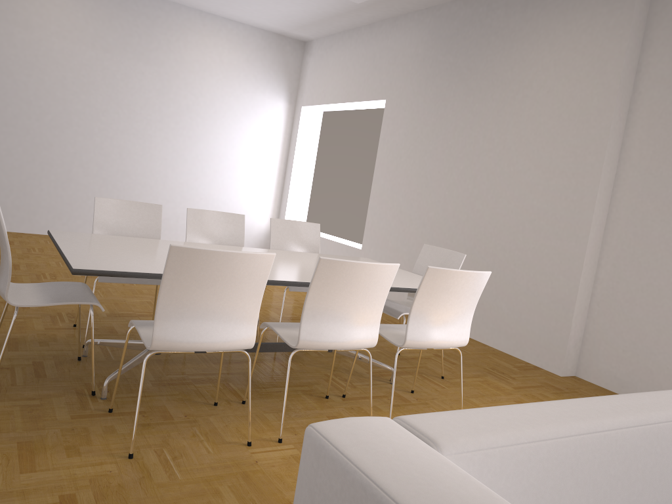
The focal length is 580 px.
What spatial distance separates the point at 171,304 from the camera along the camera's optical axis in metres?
2.45

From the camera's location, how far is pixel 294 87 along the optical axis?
9.47m

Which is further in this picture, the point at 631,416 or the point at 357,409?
the point at 357,409

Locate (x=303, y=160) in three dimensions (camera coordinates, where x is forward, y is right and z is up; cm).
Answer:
(950, -53, 130)

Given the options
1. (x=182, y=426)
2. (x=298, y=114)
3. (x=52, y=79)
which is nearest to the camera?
(x=182, y=426)

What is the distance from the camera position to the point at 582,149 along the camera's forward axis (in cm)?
488

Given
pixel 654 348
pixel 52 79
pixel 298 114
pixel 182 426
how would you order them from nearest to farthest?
pixel 182 426 < pixel 654 348 < pixel 52 79 < pixel 298 114

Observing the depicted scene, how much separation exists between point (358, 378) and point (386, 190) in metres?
3.61

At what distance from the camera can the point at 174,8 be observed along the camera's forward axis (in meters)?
8.33

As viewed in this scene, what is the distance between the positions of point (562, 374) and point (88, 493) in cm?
391

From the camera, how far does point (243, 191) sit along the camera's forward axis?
9.30 meters

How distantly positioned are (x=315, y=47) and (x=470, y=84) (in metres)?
3.73

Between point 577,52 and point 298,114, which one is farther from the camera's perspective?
point 298,114

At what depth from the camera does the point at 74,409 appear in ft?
9.23

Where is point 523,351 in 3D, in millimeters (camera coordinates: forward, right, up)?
(5212, 1678, -1000)

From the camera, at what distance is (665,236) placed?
4.41m

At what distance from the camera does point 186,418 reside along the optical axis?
2917 mm

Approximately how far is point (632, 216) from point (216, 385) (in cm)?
347

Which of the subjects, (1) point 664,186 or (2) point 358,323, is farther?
(1) point 664,186

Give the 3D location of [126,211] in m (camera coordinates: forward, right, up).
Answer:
(4.21, -1.52, 0.20)

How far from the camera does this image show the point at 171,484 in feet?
7.54

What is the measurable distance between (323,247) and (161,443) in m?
5.82

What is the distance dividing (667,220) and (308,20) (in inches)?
220
